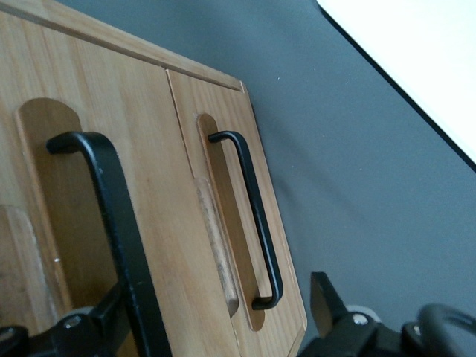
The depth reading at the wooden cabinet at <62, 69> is 15.2 cm.
